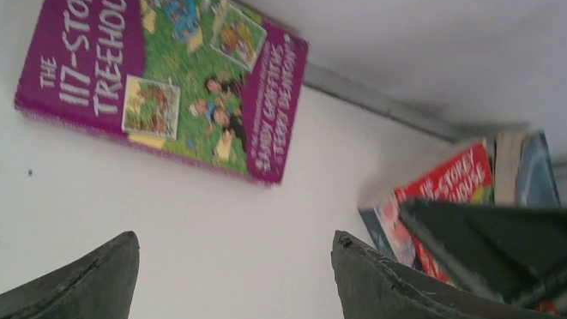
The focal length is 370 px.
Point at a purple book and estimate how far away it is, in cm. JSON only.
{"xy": [162, 70], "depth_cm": 25.9}
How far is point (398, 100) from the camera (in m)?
0.428
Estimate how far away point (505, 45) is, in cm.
30.5
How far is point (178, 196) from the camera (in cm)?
28.5
